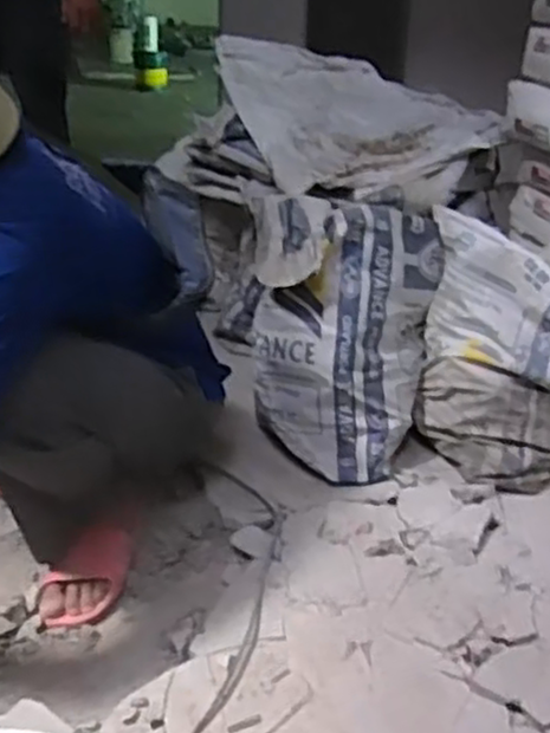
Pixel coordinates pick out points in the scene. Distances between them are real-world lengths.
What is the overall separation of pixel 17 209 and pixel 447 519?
85.2cm

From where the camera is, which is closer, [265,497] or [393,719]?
[393,719]

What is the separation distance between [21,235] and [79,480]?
0.348 meters

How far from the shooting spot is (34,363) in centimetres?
99.7

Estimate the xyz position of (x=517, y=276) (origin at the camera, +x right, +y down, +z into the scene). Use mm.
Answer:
(417, -156, 1445)

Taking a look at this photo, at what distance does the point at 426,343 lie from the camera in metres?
1.572

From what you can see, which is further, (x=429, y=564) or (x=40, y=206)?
(x=429, y=564)

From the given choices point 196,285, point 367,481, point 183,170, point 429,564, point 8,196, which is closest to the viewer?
point 8,196

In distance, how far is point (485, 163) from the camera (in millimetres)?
1658

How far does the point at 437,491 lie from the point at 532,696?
0.434 meters

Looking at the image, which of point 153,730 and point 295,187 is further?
point 295,187

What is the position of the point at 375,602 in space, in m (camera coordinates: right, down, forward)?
(0.149, 0.344, 1.273)

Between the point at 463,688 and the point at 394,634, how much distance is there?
123mm

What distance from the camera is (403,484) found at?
1.519 meters

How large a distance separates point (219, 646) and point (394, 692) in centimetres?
24.3

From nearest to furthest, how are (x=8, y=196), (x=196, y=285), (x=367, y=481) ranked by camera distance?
(x=8, y=196), (x=196, y=285), (x=367, y=481)

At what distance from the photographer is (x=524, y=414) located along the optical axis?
1.497m

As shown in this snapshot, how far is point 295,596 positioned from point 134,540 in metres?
0.275

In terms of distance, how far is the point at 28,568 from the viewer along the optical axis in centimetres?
135.0

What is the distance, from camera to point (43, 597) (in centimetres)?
128.4

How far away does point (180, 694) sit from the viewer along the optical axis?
3.677 ft

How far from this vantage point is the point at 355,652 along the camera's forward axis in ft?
3.899

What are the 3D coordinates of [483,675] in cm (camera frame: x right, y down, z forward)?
(27.8, 41.0, 115.1)
